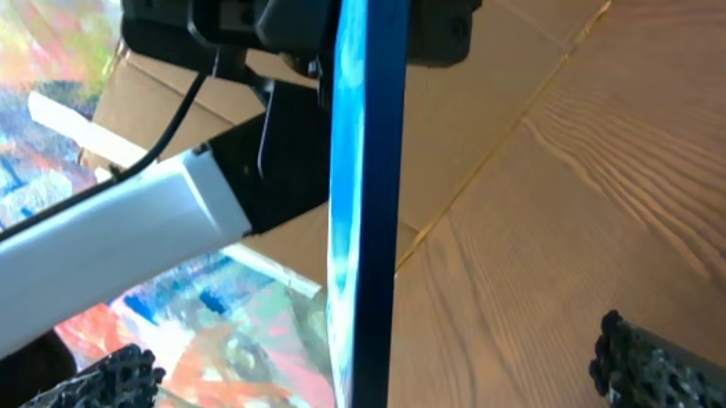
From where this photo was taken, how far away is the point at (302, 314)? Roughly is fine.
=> Approximately 0.93 m.
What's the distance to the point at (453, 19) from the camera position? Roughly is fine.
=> Approximately 0.16 m.
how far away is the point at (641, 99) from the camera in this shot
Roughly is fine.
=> Approximately 0.48 m.
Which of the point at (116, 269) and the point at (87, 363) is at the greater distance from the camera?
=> The point at (87, 363).
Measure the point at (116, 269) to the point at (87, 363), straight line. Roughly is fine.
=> Approximately 0.96 m.
